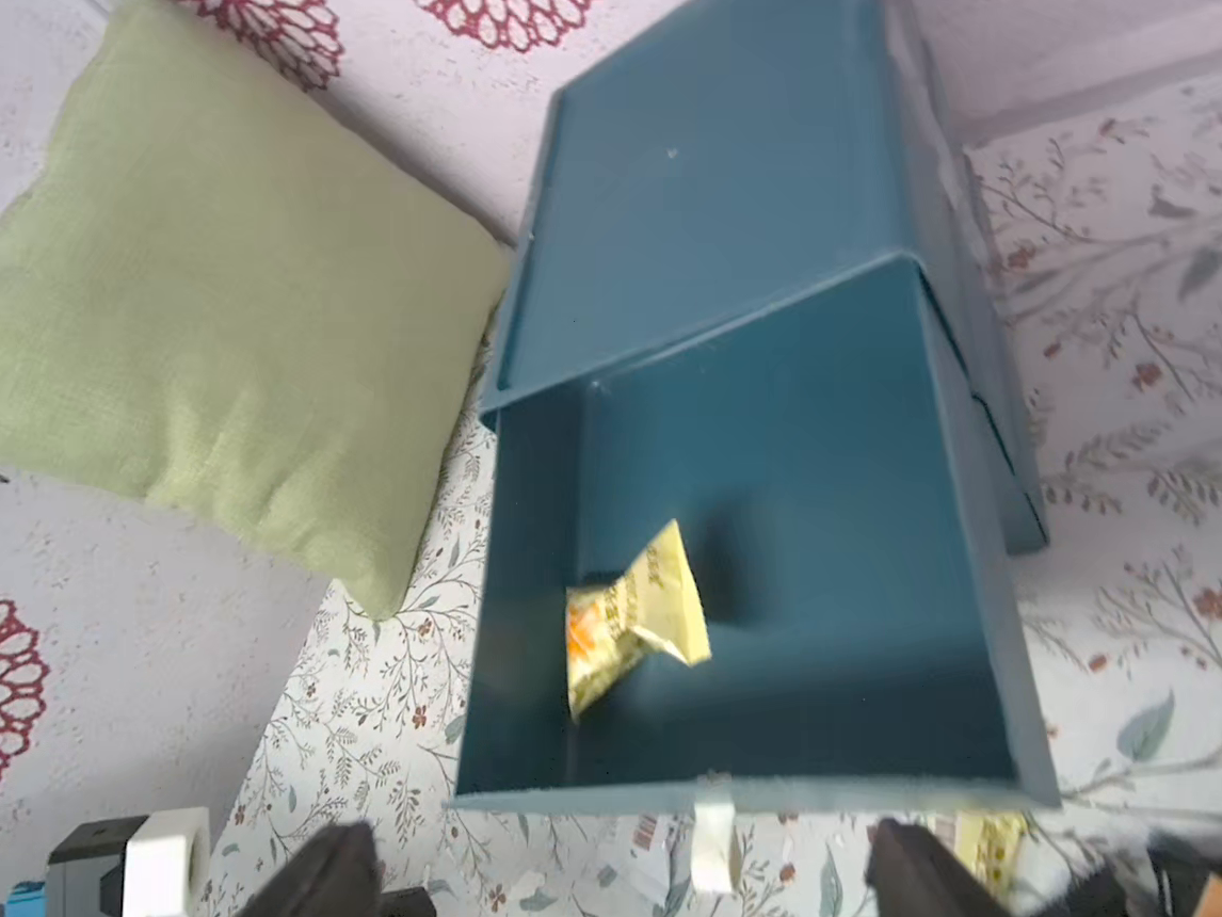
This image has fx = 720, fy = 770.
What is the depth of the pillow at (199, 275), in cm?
59.5
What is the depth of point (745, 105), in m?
0.29
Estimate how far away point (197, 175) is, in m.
0.58
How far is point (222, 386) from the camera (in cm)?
57.2
